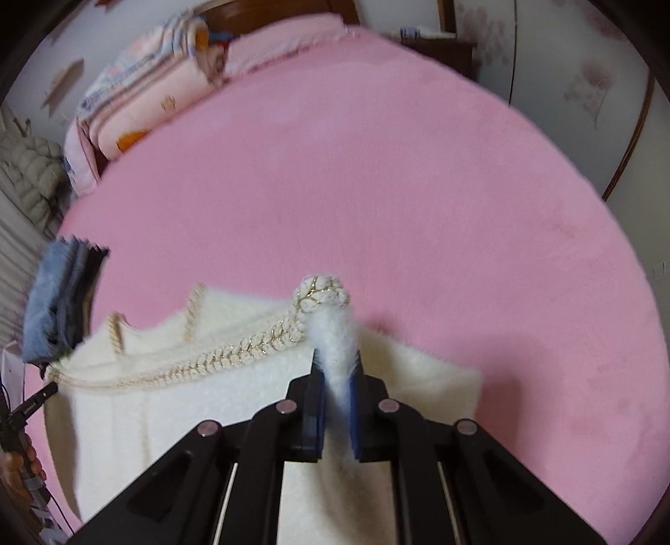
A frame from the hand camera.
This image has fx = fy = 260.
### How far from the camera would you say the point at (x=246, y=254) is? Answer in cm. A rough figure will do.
Its depth is about 27 cm.

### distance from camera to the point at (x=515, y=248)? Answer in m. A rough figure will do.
The point at (x=515, y=248) sits about 0.20 m away.

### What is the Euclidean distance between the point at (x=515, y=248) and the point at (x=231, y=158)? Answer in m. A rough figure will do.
That's roughly 0.44 m.

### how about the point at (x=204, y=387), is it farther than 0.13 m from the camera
yep

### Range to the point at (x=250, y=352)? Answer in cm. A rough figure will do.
Maybe 20 cm.

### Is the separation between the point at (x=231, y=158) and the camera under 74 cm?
yep

